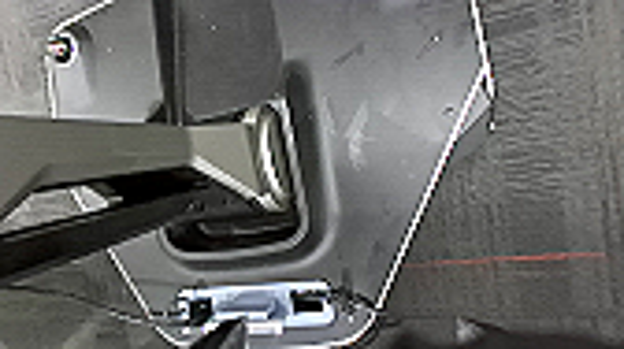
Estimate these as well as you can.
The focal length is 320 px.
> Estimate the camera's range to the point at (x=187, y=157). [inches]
11 inches
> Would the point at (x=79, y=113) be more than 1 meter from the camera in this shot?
Nope
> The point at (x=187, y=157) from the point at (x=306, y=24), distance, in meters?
0.24 meters
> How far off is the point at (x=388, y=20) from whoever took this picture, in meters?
0.38 meters
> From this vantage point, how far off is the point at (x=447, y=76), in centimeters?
36 centimeters
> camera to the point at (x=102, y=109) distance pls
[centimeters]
51 centimeters
